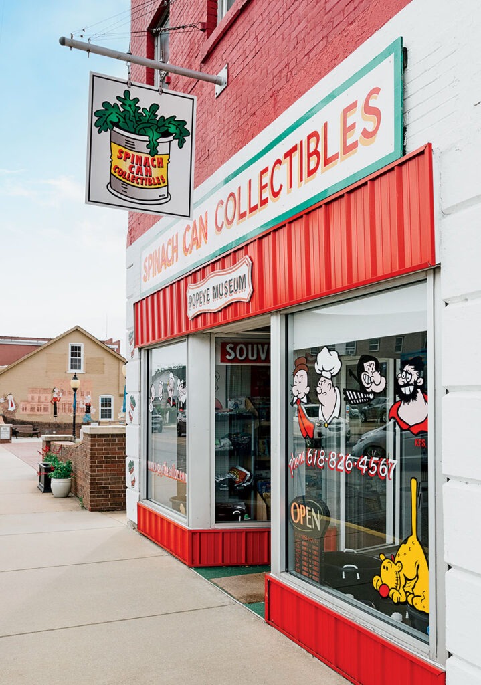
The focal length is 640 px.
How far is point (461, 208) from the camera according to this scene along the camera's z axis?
363cm

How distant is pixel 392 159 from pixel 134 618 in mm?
4351

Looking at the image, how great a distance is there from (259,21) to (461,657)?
5591mm

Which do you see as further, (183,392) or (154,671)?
(183,392)

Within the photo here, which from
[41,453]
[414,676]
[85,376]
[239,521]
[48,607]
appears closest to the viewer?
[414,676]

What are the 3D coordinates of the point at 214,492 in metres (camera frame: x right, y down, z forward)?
(-0.30, 1.75, 7.46)

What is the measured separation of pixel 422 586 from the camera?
3.93m

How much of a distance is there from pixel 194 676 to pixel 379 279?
3.04 m

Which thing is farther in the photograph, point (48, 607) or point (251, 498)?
point (251, 498)

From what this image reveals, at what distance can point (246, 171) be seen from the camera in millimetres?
6219

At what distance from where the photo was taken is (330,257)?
15.8 feet

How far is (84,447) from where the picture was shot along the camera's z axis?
11.9 m

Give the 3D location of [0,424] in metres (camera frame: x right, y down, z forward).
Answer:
(-13.22, 4.51, 35.19)

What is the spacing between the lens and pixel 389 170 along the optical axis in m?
4.17

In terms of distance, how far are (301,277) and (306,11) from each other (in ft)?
7.36

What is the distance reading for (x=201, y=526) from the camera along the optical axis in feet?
24.1

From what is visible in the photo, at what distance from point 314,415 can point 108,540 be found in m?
4.78

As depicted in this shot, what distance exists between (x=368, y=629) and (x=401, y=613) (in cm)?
28

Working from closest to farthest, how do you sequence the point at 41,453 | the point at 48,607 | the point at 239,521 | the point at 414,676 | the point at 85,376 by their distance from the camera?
the point at 414,676
the point at 48,607
the point at 239,521
the point at 41,453
the point at 85,376

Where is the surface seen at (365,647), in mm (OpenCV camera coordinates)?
(831, 2024, 4246)

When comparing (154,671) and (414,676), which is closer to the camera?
(414,676)

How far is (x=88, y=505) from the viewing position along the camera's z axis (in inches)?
445

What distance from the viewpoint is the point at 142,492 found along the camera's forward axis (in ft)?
30.2
